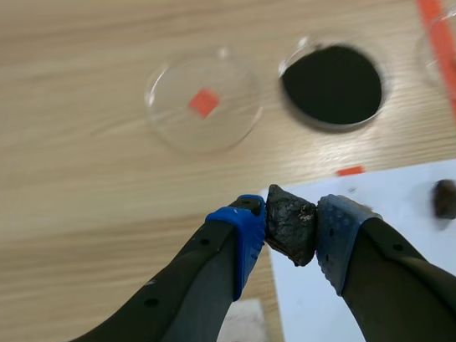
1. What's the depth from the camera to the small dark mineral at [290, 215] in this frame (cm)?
Around 14 centimetres.
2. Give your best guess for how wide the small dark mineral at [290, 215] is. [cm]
It's about 2 centimetres across.
